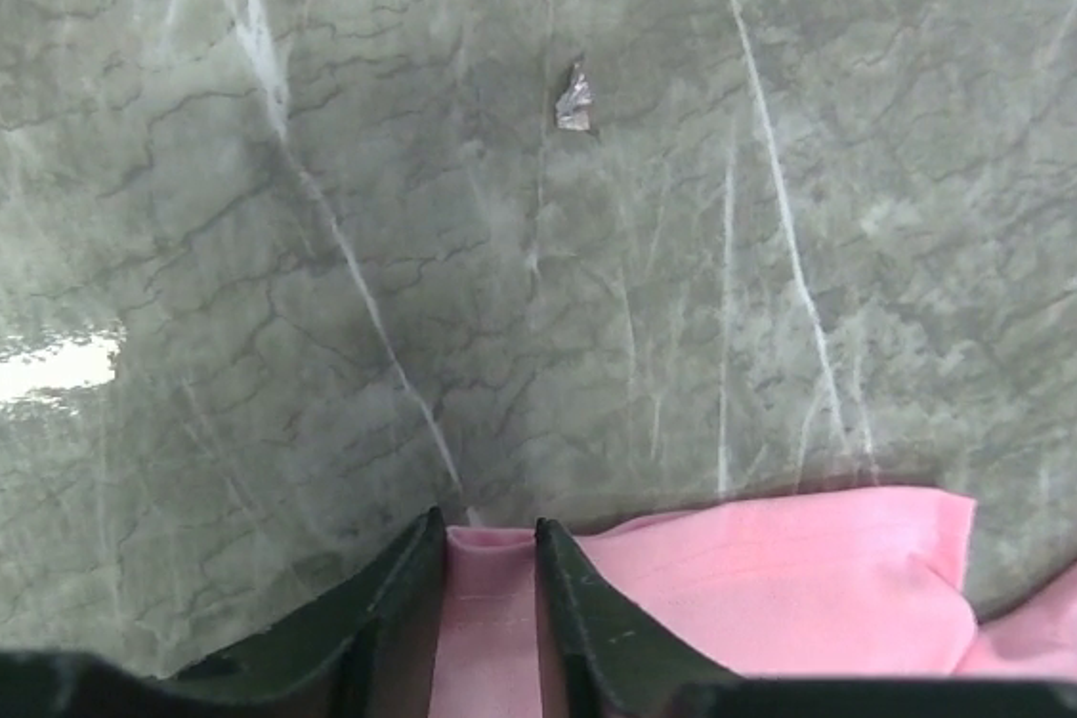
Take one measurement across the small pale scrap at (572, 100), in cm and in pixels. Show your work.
True size ~ 1.3 cm
Endpoints: (572, 63), (572, 130)
Size in pixels = 130 - 63 = 67 px
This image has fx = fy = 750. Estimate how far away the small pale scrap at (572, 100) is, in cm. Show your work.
Depth = focal length * true size / size in pixels = 750 * 1.3 / 67 = 14.6 cm
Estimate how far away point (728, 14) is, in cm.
15.9
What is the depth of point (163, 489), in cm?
13.2
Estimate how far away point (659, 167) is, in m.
0.159
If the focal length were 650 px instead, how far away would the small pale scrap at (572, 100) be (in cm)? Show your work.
Depth = focal length * true size / size in pixels = 650 * 1.3 / 67 = 12.6 cm
